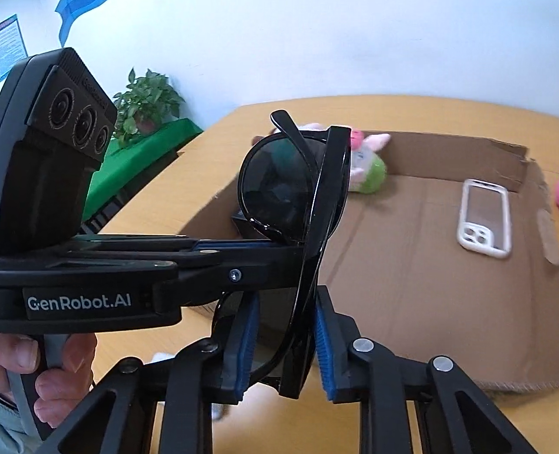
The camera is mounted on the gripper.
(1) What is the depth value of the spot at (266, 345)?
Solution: The camera sees the spot at (266, 345) at a depth of 4.7 in.
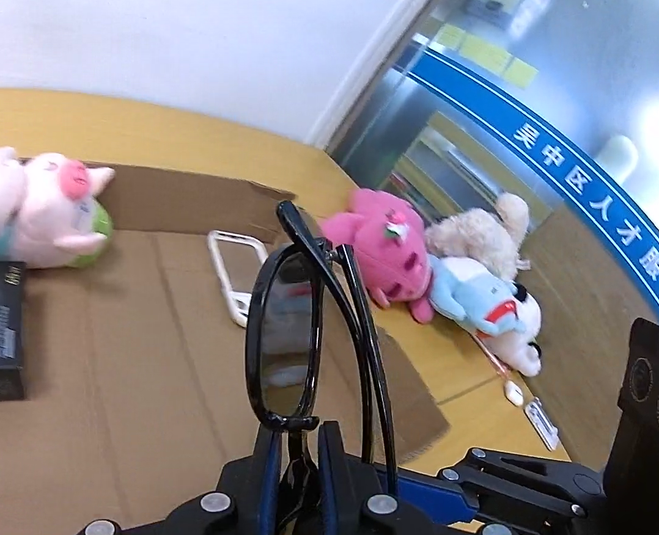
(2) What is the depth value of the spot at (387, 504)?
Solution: The camera sees the spot at (387, 504) at a depth of 2.8 in.
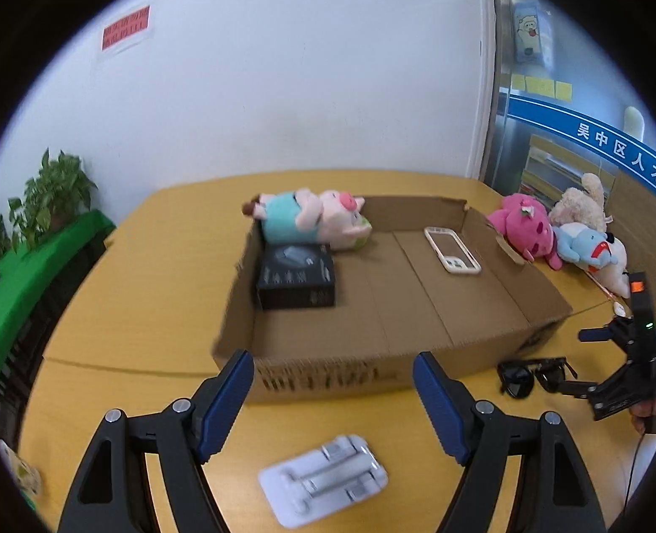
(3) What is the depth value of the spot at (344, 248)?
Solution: The camera sees the spot at (344, 248) at a depth of 17.6 in.
